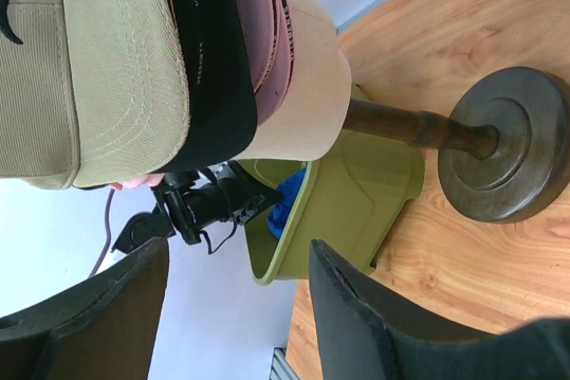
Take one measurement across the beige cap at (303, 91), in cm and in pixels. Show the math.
True size ≈ 11.6 cm
Opposite edges: (284, 159), (326, 13)
Size in the image = √((326 − 284)² + (159 − 13)²) = 152 px
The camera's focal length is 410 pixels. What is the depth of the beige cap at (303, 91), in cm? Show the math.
Distance from the camera = focal length × true size / size in the image = 410 × 11.6 / 152 = 31.3 cm
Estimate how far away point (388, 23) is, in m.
0.669
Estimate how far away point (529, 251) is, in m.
0.373
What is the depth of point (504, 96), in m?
0.397
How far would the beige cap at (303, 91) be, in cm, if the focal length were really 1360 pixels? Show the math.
Distance from the camera = focal length × true size / size in the image = 1360 × 11.6 / 152 = 103.8 cm
